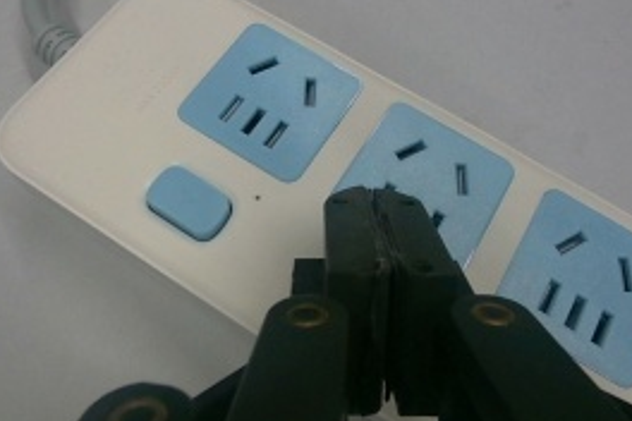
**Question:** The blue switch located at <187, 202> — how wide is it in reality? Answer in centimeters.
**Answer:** 1.2 centimeters

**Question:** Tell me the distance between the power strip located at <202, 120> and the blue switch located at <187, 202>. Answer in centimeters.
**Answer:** 2.1 centimeters

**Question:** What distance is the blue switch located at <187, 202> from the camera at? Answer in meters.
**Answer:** 0.114 meters

